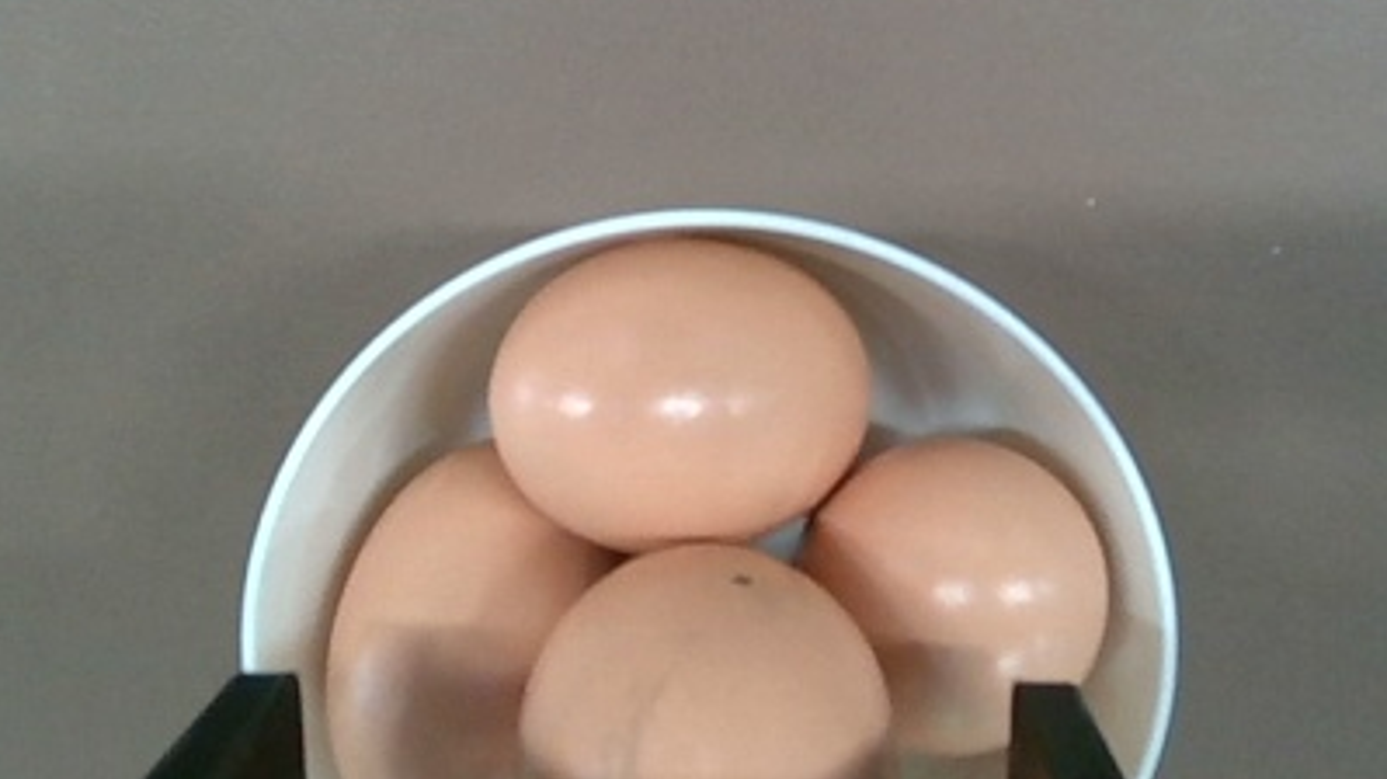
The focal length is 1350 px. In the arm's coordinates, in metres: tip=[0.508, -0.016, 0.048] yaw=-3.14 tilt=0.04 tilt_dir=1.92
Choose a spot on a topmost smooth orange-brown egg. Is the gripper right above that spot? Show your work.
Topmost smooth orange-brown egg: at (703, 756)
Spot straight below the gripper: (667, 721)
Error right in the picture ≈ 0.005 m
Error up in the picture ≈ 0.007 m (measured parallel to the ground, though from here the point appears below the landing spot)
Picture right, in the arm's axes = (cos(yaw), sin(yaw)) = (cos(-3.14), sin(-3.14)) = (-1.000, -0.002)
Picture up, in the arm's axes = (-sin(yaw), cos(yaw)) = (0.002, -1.000)
Move = error right · picture right + error up · picture up = 0.005 · (-1.000, -0.002) + 0.007 · (0.002, -1.000) = (-0.005, -0.007) m
Target = tip + move = (0.508, -0.016) + (-0.005, -0.007) = (0.503, -0.023) m
Length of the move = √((-0.005)² + (-0.007)²) = 0.009 m
Lined up (within 0.02 m)? 0.009 < 0.02, so yes
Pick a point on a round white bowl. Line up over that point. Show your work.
Round white bowl: at (411, 401)
Spot straight below the gripper: (667, 721)
Error right in the picture ≈ -0.035 m
Error up in the picture ≈ 0.034 m
Picture right, in the arm's axes = (cos(yaw), sin(yaw)) = (cos(-3.14), sin(-3.14)) = (-1.000, -0.002)
Picture up, in the arm's axes = (-sin(yaw), cos(yaw)) = (0.002, -1.000)
Move = error right · picture right + error up · picture up = -0.035 · (-1.000, -0.002) + 0.034 · (0.002, -1.000) = (0.035, -0.034) m
Target = tip + move = (0.508, -0.016) + (0.035, -0.034) = (0.543, -0.050) m
Length of the move = √(0.035² + (-0.034)²) = 0.049 m
Lined up to begin with (within 0.02 m)? 0.049 ≥ 0.02, so no
